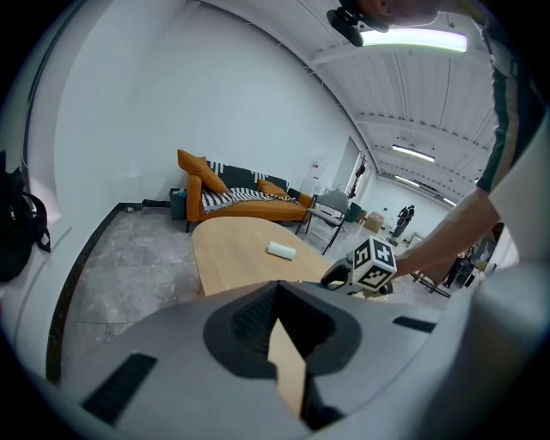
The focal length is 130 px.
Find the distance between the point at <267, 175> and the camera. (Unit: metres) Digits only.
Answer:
2.00
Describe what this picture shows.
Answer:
A wide-angle view from a gripper shows a room with a light wooden table, a sofa against a pale wall, and a person's arm reaching in from the right with a black-and-white patterned cube near the hand.
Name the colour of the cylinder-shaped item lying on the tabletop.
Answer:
White
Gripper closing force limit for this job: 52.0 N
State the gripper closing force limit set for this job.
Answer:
The gripper closing force limit is 52.0 N.
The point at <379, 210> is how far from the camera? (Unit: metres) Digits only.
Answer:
4.73
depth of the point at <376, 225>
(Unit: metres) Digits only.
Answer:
4.10
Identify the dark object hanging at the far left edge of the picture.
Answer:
A black bag
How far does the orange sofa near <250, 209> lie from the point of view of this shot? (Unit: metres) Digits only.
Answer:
1.33
